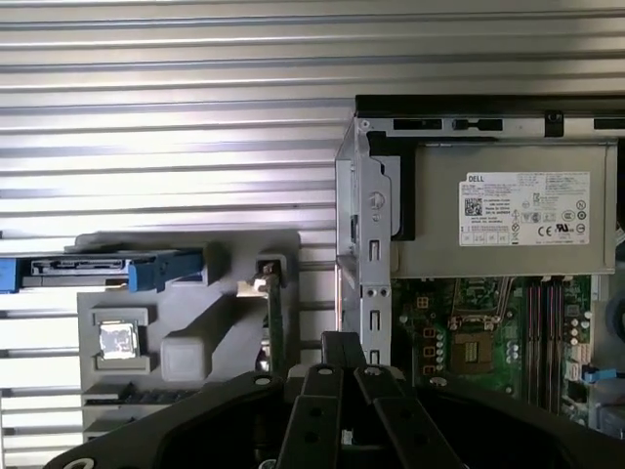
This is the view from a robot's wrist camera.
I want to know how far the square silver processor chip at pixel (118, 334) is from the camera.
Somewhere near 362mm.
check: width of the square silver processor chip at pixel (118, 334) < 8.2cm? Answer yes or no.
yes
